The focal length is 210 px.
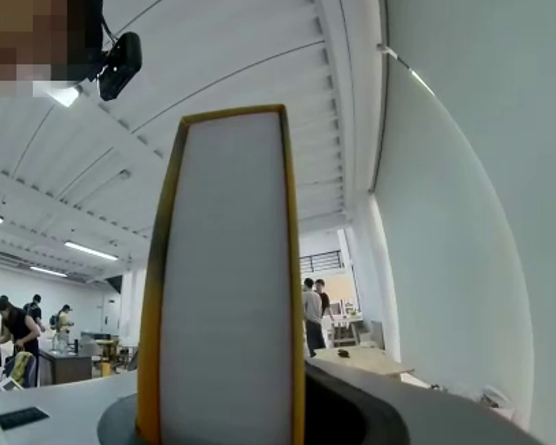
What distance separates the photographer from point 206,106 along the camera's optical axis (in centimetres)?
162.5

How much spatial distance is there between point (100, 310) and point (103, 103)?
18.174 ft

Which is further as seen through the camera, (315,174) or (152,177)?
(315,174)

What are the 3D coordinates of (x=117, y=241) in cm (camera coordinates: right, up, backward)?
(-331.5, -30.1, -356.9)

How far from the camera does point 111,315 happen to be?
4214 millimetres

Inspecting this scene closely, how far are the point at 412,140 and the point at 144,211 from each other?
3352 mm

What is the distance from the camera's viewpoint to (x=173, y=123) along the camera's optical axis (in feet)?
5.61

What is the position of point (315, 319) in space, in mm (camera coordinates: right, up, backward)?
(688, -1669, -3366)

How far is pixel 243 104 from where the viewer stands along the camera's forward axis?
1687 millimetres

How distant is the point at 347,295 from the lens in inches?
207.98

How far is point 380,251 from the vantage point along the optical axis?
2.22 metres

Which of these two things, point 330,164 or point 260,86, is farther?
point 330,164

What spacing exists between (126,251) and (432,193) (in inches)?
208.77

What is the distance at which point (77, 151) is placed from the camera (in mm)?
1619

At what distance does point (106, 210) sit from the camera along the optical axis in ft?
8.62

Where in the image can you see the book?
[225, 323]

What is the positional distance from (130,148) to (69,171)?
3.463 ft
